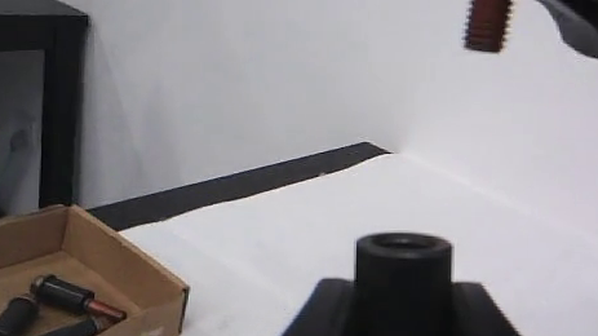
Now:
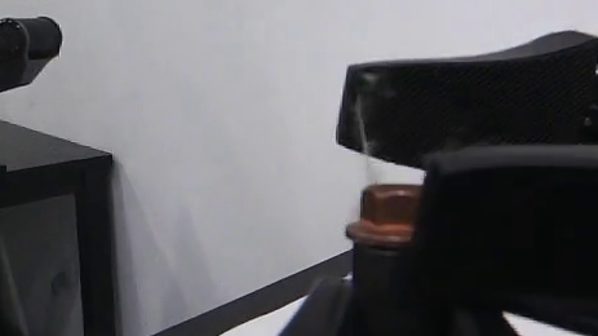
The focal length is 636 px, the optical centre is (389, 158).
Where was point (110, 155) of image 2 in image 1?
[86, 16]
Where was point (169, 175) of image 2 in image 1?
[146, 46]
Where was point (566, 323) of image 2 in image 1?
moved
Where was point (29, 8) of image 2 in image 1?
out of view
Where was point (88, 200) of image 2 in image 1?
[57, 59]
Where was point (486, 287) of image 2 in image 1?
moved
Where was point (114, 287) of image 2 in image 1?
[76, 152]
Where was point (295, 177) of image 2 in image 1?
[278, 69]
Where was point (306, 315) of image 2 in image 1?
on the gripper
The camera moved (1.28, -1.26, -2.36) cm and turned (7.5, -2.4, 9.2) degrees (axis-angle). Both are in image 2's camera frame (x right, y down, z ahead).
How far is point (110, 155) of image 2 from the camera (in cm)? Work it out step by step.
Same point in image 1: (86, 16)
Lens distortion: small
Without the rotation = (86, 16) rotated by (-7.5, 2.4, -9.2) degrees = (111, 149)
Shift in y = 149 - 155 = -6 px, too small to triangulate
Estimated depth ≈ 140.2 cm
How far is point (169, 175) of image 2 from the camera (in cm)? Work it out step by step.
Same point in image 1: (146, 46)
Lens distortion: small
Without the rotation = (146, 46) rotated by (-7.5, 2.4, -9.2) degrees = (171, 168)
Shift in y = 168 - 175 = -7 px, too small to triangulate
Estimated depth ≈ 128.2 cm
